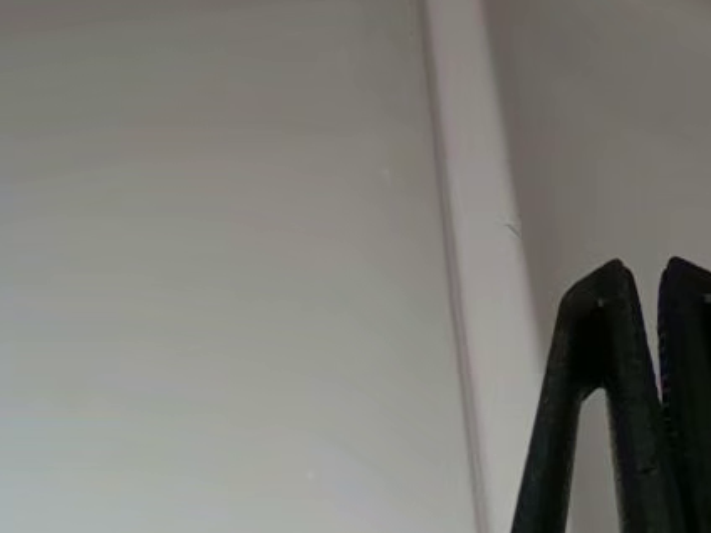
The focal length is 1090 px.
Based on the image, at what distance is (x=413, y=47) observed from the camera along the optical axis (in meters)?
0.397

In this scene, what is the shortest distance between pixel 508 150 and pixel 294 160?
112mm

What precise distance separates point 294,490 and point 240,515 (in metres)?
0.015

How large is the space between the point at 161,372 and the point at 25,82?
15.2 cm

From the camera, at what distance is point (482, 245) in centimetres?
24.8

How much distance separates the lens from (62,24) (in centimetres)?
44.0

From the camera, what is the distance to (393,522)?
0.890ft

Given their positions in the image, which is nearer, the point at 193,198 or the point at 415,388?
the point at 415,388

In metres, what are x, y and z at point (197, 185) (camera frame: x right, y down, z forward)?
(-0.049, -0.026, 0.368)

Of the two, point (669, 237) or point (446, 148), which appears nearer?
point (446, 148)

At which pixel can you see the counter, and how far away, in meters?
(64,317), 0.340 meters

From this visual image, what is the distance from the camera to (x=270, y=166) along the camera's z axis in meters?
0.368

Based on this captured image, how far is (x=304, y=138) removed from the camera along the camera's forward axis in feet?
1.228

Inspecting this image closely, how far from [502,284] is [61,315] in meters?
0.157

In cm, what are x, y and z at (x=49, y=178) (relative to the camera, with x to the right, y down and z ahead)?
(-9.8, -2.8, 38.3)

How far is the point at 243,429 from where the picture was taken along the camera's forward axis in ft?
0.985

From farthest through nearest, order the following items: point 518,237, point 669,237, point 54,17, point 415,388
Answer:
point 54,17, point 669,237, point 415,388, point 518,237

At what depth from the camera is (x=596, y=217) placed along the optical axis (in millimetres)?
329
